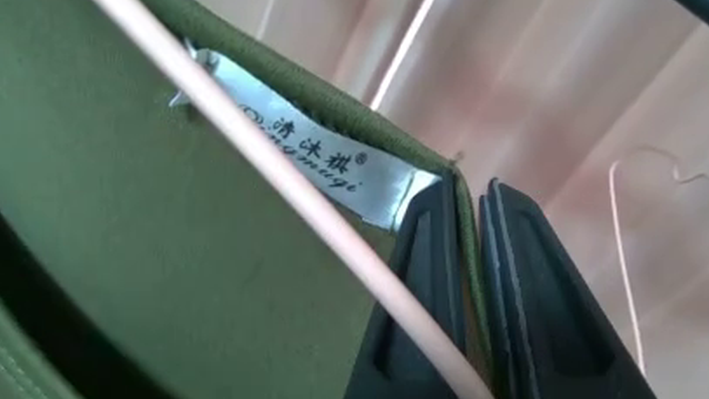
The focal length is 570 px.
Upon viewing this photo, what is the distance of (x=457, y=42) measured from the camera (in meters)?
0.650

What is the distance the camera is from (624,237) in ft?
1.977

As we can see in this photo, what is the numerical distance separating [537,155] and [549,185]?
0.039m

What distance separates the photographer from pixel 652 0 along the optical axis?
0.502 meters

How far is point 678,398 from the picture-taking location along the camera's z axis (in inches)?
24.10

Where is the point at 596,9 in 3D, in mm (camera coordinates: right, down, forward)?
(239, -187, 536)

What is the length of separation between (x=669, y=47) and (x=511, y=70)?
0.547 feet

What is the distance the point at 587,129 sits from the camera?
585mm

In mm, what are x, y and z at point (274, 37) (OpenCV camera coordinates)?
(-112, -233, 850)

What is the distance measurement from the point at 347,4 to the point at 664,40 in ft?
1.272

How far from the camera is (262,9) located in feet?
2.812

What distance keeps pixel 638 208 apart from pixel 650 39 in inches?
7.02

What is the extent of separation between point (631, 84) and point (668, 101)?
40 millimetres

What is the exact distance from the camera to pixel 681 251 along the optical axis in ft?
1.843

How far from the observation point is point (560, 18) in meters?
0.563

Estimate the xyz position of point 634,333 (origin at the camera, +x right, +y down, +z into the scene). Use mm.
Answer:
(333, 160, 625)

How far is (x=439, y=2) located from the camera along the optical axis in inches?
25.53
